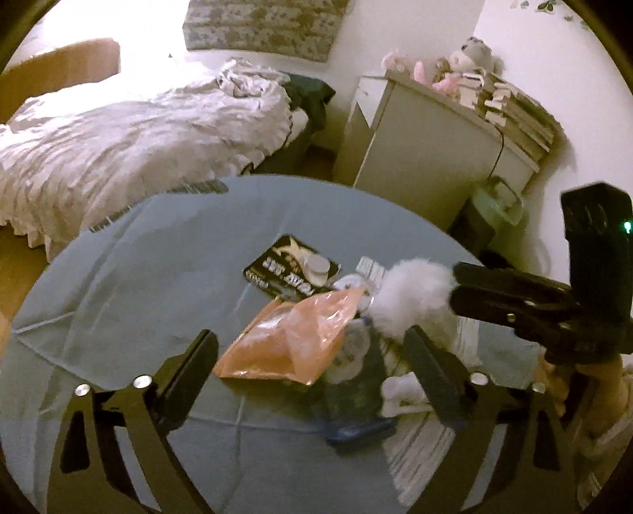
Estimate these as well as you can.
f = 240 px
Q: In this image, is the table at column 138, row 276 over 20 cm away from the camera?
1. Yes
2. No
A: 2. No
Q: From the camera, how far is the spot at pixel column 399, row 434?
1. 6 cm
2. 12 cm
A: 2. 12 cm
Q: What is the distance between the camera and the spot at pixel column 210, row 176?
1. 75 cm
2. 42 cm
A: 2. 42 cm
